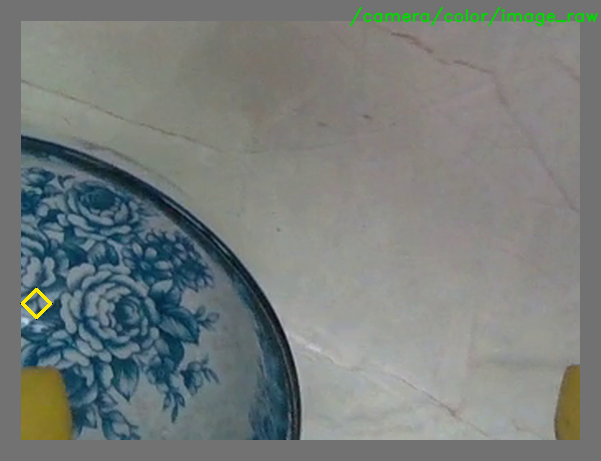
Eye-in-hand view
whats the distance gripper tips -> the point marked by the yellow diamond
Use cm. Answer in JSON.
{"estimate_cm": 9.9}
